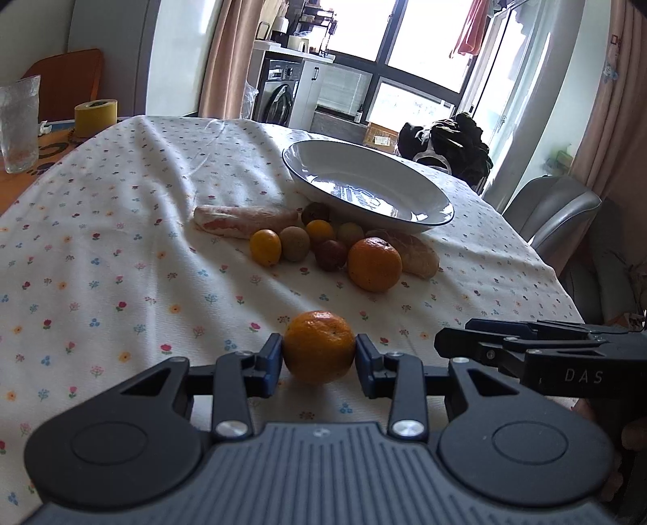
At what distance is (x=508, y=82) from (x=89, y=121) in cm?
218.8

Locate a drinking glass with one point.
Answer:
[18,125]

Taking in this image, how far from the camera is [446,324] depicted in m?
0.23

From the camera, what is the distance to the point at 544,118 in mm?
929

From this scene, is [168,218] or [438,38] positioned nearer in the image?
[168,218]

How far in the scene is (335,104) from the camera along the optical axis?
8.685 feet

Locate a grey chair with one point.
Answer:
(554,214)

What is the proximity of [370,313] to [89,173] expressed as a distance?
0.33 metres

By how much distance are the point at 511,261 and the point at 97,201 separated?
49.1 cm

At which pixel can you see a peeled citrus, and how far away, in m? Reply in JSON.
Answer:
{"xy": [417, 253], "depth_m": 0.266}

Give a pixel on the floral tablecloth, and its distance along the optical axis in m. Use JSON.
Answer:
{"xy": [101, 242], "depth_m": 0.189}

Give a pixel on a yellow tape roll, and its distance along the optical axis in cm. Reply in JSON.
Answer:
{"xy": [96, 117], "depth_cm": 33.4}

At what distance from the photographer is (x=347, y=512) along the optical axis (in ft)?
0.12

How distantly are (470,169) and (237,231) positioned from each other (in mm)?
1206

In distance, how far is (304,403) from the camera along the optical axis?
0.15 m

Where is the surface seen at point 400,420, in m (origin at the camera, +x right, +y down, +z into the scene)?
(0.019, 0.035, 0.062)

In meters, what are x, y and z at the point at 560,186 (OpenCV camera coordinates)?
(1.009, -0.348, 0.927)

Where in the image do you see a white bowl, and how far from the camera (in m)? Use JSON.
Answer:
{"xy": [404, 210], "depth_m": 0.359}

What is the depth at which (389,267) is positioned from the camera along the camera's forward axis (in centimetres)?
22.0

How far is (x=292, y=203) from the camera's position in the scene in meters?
0.30

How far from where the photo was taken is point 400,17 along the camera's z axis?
1936 mm

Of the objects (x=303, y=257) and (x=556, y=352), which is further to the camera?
(x=303, y=257)

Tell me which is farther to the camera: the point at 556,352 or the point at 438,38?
the point at 438,38
